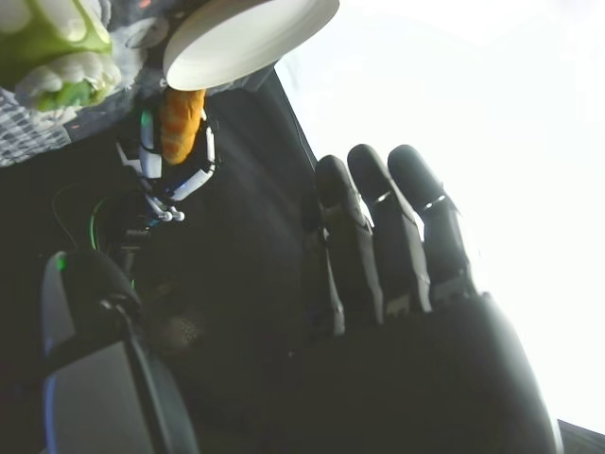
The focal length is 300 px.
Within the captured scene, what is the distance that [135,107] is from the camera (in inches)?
15.09

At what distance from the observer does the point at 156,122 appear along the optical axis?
392 millimetres
